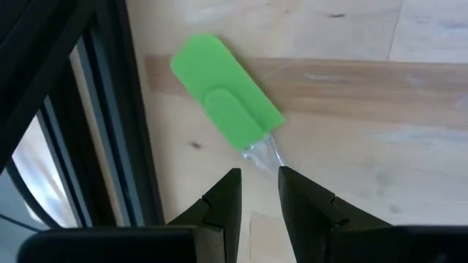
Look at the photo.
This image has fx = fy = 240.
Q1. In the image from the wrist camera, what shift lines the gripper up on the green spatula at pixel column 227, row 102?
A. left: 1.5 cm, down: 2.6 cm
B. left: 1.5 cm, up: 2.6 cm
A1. B.

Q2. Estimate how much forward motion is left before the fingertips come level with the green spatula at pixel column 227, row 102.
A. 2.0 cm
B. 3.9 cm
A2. B.

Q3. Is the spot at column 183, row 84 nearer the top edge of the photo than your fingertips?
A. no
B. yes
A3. B.

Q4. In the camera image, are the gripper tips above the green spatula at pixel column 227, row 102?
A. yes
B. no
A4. B.

